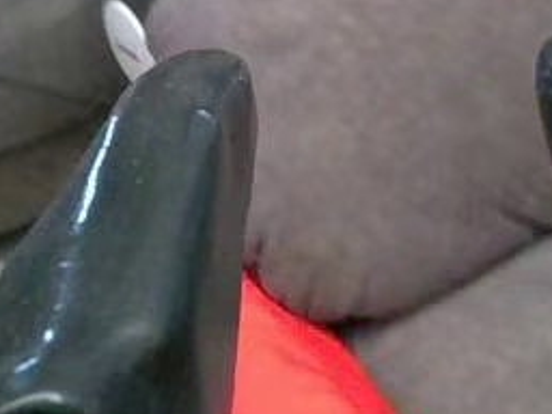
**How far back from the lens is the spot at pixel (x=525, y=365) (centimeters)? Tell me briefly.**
The spot at pixel (x=525, y=365) has a depth from the camera of 44.0 cm.

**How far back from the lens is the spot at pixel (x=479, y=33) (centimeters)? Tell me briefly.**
The spot at pixel (x=479, y=33) has a depth from the camera of 47.4 cm.

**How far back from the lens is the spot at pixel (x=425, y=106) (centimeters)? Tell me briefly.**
The spot at pixel (x=425, y=106) has a depth from the camera of 46.5 cm.

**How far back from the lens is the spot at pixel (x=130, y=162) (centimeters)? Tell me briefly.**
The spot at pixel (x=130, y=162) has a depth from the camera of 7.0 cm.

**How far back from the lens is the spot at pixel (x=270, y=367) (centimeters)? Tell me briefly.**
The spot at pixel (x=270, y=367) has a depth from the camera of 45.1 cm.

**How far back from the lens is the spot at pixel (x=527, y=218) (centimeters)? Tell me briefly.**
The spot at pixel (x=527, y=218) has a depth from the camera of 48.1 cm.

